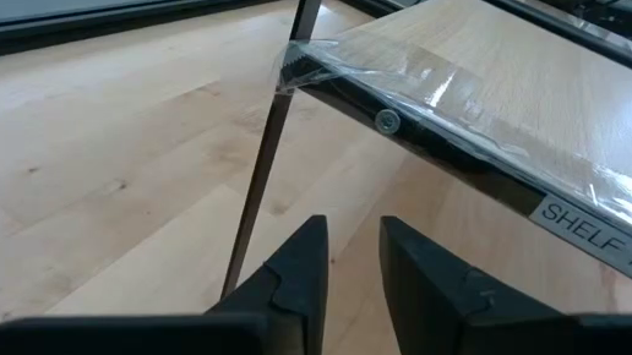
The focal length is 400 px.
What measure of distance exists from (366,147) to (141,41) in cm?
24.7

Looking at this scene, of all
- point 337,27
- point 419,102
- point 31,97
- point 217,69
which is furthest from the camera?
point 337,27

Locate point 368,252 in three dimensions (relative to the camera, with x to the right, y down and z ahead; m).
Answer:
(0.035, 0.051, 0.269)

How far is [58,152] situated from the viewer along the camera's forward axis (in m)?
0.26

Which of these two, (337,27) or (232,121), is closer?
(232,121)

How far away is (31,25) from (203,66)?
5.56 inches

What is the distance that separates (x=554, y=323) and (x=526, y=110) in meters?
0.11

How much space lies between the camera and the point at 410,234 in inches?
3.66

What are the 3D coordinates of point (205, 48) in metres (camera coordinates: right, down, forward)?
(-0.118, -0.138, 0.420)

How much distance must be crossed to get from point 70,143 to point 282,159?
14.7 centimetres

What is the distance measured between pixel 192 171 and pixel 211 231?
0.178 ft

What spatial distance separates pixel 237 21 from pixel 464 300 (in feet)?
1.66

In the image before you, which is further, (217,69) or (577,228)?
(217,69)

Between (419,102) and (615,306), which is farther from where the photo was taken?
(615,306)

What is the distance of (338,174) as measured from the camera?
0.32 meters

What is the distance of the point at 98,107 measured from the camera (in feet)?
0.98

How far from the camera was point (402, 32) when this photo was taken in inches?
6.31

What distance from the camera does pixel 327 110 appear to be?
396 mm

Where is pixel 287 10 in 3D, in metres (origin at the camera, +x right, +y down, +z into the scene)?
(-0.043, -0.250, 0.584)

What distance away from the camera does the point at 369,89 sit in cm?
10.8

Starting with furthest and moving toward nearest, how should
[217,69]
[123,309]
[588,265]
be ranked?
1. [217,69]
2. [588,265]
3. [123,309]

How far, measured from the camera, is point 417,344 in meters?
0.08

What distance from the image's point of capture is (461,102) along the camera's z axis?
12.0 centimetres
